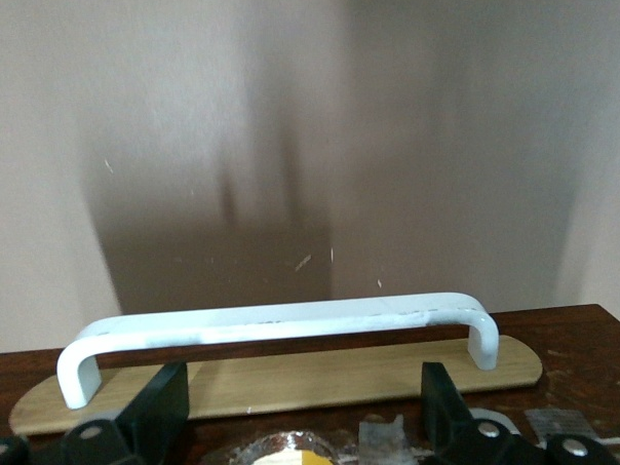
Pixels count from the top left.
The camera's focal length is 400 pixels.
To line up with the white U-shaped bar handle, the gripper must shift left.
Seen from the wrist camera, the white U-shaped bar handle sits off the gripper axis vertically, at 1.0 inches up.
